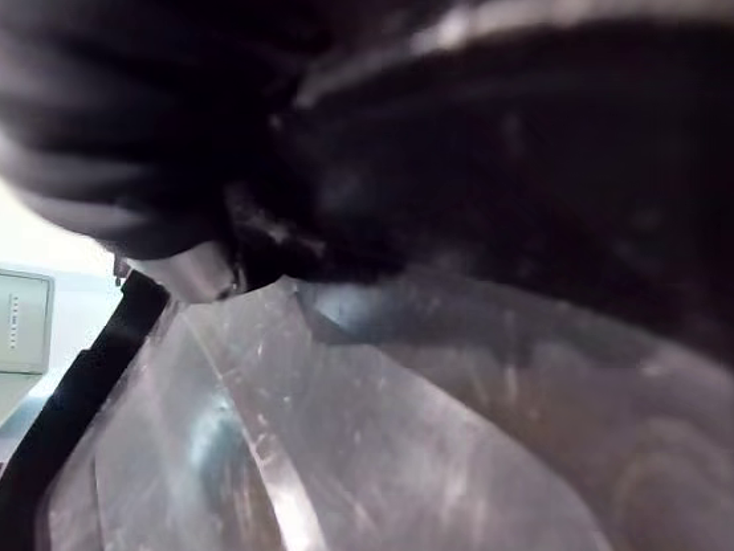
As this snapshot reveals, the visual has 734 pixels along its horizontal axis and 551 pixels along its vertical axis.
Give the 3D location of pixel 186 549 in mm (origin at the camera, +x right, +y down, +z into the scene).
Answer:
(-49, 74, 112)

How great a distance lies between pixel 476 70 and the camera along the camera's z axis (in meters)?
0.063

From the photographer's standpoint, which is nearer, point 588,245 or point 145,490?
point 588,245

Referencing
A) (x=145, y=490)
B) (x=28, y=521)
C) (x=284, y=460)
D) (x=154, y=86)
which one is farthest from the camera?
(x=28, y=521)

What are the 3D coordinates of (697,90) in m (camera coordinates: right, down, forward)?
(0.040, -0.022, 0.052)

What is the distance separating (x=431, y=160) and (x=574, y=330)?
0.036 m

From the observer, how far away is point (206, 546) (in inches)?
4.19

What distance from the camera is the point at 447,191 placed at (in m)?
0.074

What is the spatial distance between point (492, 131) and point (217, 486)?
100mm

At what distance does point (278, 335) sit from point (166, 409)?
6.2 cm

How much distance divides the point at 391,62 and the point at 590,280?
45 mm

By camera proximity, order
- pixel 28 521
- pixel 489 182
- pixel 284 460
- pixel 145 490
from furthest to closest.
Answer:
1. pixel 28 521
2. pixel 145 490
3. pixel 284 460
4. pixel 489 182

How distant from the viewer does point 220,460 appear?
0.104 metres

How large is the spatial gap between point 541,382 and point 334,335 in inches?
1.80

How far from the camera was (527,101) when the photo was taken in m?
0.062

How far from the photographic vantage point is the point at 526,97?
0.062 m

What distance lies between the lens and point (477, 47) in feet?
0.203

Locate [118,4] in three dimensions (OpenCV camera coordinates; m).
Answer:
(-0.023, -0.025, 0.039)

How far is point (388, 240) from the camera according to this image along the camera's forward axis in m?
0.087

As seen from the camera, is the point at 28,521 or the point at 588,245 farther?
the point at 28,521

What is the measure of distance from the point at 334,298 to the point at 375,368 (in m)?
0.021

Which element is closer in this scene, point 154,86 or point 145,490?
point 154,86

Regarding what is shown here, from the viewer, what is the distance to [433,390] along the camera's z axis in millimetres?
76
